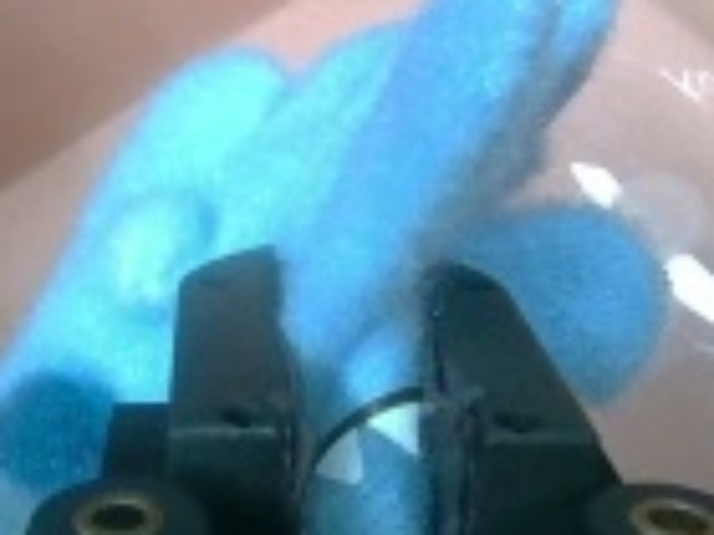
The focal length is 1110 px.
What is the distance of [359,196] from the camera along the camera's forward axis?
0.091 metres

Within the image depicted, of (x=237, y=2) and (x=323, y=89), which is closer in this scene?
(x=323, y=89)

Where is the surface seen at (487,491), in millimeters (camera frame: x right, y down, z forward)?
(8, 15, 75)

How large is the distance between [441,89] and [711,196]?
117 millimetres

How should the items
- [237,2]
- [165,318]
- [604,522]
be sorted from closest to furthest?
1. [604,522]
2. [165,318]
3. [237,2]

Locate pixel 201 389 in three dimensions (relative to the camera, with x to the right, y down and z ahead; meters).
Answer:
(-0.011, 0.009, 0.078)

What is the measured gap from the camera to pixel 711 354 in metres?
0.181

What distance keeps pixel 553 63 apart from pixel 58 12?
13.8cm

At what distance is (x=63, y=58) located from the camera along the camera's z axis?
0.694ft

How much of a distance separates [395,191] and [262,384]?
0.020 meters

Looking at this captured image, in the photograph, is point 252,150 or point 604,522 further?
point 252,150

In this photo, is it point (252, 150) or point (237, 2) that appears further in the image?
point (237, 2)

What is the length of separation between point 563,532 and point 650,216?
12.6 centimetres

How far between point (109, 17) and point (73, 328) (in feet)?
0.421

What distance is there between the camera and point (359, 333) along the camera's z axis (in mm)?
89

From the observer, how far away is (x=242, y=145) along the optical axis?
0.106 meters

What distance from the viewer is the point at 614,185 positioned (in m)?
0.198

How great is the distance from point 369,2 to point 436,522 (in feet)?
0.534

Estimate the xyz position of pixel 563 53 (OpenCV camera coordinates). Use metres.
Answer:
(0.016, -0.017, 0.090)

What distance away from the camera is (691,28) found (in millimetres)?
209

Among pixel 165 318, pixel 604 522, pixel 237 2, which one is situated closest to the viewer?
pixel 604 522

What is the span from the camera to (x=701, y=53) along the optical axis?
20.6 centimetres

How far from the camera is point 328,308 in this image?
0.294 ft
